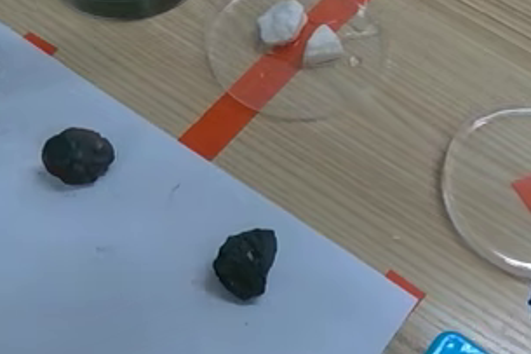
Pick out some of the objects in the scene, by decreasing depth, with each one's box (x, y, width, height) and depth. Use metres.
1. white stone: [303, 24, 42, 42], 0.333 m
2. black rock: [42, 127, 73, 58], 0.290 m
3. black rock: [212, 228, 65, 74], 0.272 m

